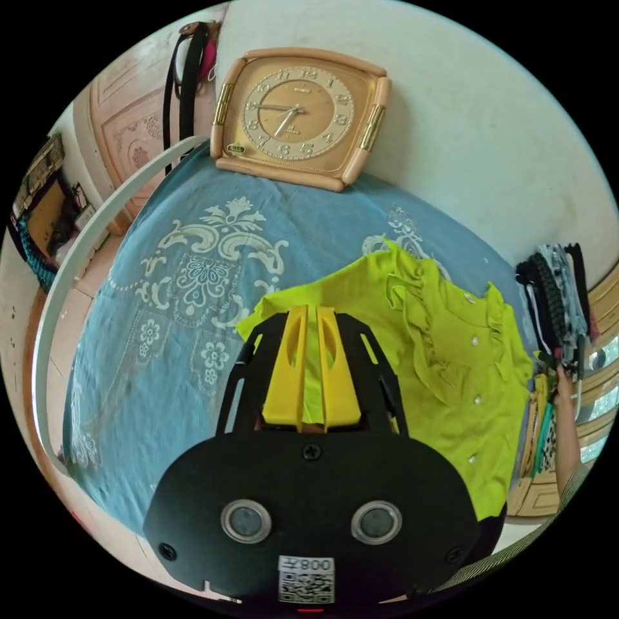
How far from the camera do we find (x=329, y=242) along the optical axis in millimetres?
313

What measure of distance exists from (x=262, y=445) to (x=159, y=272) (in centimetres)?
31.9

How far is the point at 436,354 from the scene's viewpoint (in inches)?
10.32

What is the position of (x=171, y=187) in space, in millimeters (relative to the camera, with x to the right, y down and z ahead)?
(-342, -308, 295)

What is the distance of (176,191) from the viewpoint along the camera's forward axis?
0.295 meters

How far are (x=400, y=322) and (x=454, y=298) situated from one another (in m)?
0.193

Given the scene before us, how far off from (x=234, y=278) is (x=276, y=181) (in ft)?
0.914

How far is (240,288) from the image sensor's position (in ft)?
0.827

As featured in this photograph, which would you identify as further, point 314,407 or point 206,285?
point 206,285

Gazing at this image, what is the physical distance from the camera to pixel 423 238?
37.7cm

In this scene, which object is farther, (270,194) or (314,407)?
(270,194)

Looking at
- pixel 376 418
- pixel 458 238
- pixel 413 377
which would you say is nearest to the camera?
pixel 376 418

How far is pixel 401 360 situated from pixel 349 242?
225mm

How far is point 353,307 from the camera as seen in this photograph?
0.265 meters

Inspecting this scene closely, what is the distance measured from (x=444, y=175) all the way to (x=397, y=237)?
330mm

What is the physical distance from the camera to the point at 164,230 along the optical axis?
0.258 m

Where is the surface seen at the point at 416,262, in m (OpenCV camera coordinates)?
(0.191, -0.095, 0.293)

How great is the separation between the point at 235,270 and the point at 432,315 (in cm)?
34.4

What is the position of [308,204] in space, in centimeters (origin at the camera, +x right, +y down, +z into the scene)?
(-0.7, -23.3, 34.3)

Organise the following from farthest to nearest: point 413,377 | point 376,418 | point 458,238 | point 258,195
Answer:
point 458,238, point 258,195, point 413,377, point 376,418

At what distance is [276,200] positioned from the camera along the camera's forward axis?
0.330 m

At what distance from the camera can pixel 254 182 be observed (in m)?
0.343

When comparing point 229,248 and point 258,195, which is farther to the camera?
point 258,195
